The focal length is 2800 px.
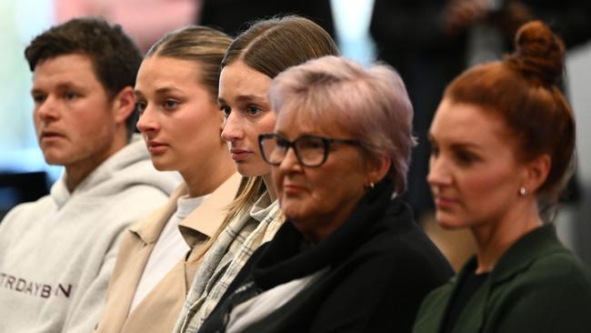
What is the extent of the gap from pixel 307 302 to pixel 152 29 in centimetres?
969

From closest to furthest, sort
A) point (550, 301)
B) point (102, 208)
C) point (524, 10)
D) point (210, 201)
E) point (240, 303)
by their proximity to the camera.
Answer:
point (550, 301)
point (240, 303)
point (210, 201)
point (102, 208)
point (524, 10)

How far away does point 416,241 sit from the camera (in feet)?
17.4

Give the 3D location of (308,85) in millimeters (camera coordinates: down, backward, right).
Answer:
(-156, -5422, 26)

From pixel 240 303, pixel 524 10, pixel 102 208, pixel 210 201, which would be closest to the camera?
pixel 240 303

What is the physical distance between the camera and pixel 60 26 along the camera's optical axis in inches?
348

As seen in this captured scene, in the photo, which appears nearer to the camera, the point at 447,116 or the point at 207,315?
the point at 447,116

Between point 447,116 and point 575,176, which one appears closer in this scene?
point 447,116

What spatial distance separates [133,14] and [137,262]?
7.48 meters

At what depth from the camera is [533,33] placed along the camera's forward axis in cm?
494

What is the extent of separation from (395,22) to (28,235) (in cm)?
352

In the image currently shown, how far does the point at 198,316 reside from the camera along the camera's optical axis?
6.46 meters

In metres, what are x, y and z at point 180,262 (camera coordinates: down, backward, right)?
(0.25, -7.18, -0.29)

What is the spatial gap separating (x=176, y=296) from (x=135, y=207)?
55.0 inches

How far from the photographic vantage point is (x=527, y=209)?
4871 millimetres

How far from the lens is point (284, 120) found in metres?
5.41

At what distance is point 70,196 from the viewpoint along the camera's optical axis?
890cm

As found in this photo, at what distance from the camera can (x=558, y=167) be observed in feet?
15.9

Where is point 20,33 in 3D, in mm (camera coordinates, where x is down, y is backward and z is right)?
(-794, -16703, -1639)

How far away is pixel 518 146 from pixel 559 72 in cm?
20

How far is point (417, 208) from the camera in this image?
11664 millimetres

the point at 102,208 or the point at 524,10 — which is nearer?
the point at 102,208

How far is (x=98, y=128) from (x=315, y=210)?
3.41 metres
